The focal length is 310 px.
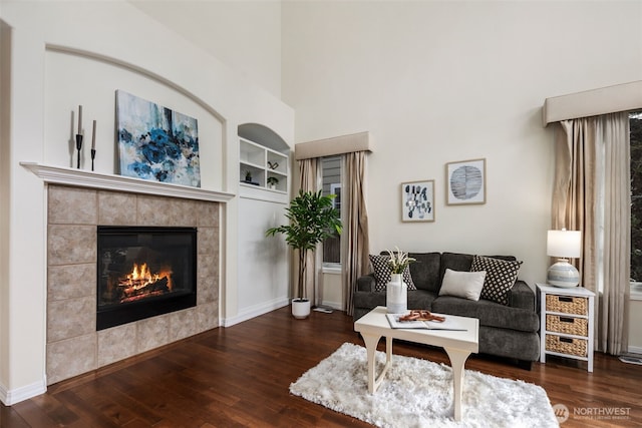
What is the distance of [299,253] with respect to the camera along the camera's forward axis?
470 cm

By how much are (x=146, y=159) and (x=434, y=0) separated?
4131 mm

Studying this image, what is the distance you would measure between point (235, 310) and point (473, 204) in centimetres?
330

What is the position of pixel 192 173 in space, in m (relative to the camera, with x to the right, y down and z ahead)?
(-1.47, -0.46, 3.52)

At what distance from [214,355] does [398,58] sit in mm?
4386

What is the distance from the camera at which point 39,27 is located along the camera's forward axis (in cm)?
236

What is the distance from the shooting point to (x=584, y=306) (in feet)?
9.04

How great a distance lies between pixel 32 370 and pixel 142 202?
1533 mm

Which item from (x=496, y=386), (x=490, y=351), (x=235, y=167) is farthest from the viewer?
(x=235, y=167)

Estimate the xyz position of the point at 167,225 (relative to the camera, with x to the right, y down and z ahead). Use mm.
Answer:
(-1636, 117, 3293)

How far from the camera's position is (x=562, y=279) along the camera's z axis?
9.68ft

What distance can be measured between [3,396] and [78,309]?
674mm

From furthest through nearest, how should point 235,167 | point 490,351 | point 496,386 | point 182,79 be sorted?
1. point 235,167
2. point 182,79
3. point 490,351
4. point 496,386

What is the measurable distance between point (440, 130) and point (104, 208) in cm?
387

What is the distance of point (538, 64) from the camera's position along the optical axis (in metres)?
3.53

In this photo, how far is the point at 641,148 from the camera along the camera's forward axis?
10.3ft

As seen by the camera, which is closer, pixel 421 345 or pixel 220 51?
pixel 421 345

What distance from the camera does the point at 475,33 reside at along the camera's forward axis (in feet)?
12.8

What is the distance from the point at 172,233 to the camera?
132 inches

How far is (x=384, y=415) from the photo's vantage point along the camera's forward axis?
199cm

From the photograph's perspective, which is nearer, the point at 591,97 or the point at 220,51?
the point at 591,97

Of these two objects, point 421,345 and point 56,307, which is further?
point 421,345

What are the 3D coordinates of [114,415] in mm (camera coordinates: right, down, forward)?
(-1353, 1323, 2033)
